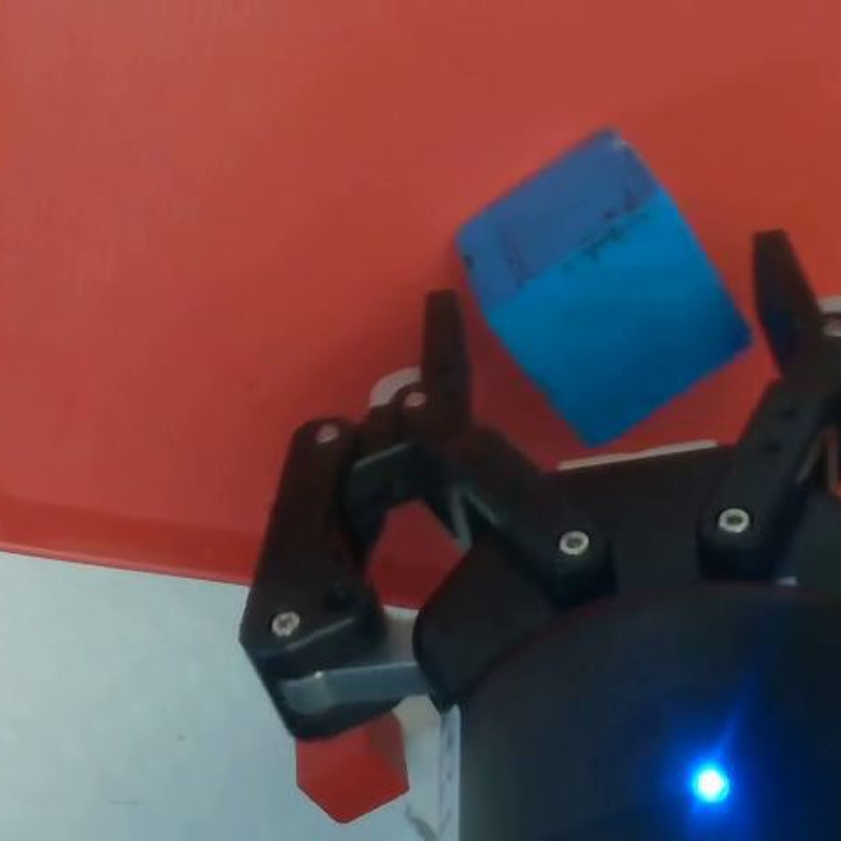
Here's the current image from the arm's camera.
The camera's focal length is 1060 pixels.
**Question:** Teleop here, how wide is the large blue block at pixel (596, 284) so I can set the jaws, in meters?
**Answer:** 0.048 meters

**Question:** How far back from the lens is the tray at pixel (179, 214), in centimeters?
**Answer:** 26.6 centimeters

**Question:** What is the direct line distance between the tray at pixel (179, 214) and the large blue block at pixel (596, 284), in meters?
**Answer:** 0.106 meters

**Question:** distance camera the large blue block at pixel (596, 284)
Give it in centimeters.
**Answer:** 23.8 centimeters

